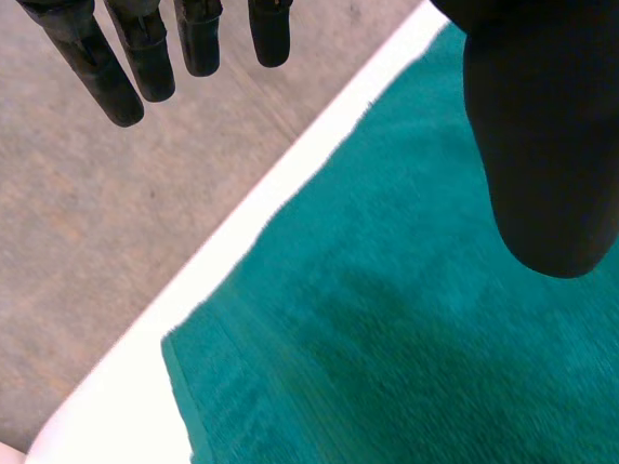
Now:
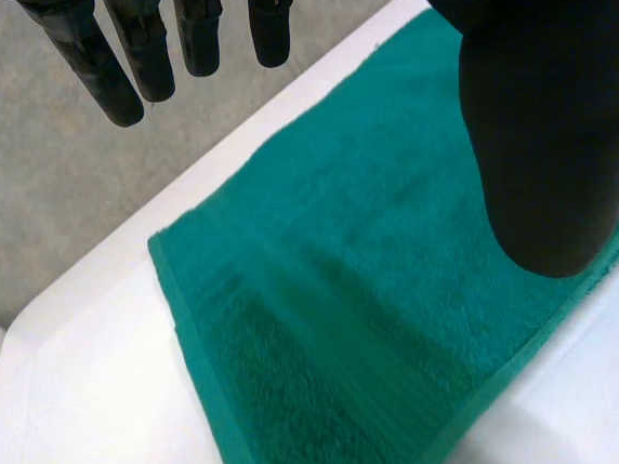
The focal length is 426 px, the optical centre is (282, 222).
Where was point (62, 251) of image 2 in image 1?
[77, 358]
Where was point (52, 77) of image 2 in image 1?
[49, 186]
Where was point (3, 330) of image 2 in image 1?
[23, 454]
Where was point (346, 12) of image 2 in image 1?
[333, 72]
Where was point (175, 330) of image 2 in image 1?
[192, 462]
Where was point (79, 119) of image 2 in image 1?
[80, 222]
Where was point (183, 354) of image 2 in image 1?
out of view
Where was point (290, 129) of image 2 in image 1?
[292, 204]
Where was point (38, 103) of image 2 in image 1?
[38, 213]
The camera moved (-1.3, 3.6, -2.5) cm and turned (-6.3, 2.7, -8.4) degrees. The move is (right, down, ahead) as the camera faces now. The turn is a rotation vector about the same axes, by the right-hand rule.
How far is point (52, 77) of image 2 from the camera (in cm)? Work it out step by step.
Match in image 1: (49, 186)
Lens distortion: small
Corrected for the turn = (49, 186) rotated by (6.3, -2.7, 8.4) degrees = (29, 100)
Parallax in x = 29 - 52 = -23 px
Pixels from centre = 29 - 282 = -253 px
Depth = (focal length * move right - pixels from centre * move ahead) / parallax = (426 * (-1.3) - (-253) * (-2.5)) / (-23) = (-553.8 - 632.5) / (-23) = -1186.3 / (-23) = 51.6 cm
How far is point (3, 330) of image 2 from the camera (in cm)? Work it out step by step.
Match in image 1: (23, 454)
Lens distortion: small
Corrected for the turn = (23, 454) rotated by (6.3, -2.7, 8.4) degrees = (-20, 363)
Parallax in y = 363 - 330 = 33 px
Pixels from centre = 363 - 222 = 141 px
Depth = (focal length * move down - pixels from centre * move ahead) / parallax = (426 * 3.6 - 141 * (-2.5)) / 33 = (1533.6 - (-352.5)) / 33 = 1886.1 / 33 = 57.2 cm
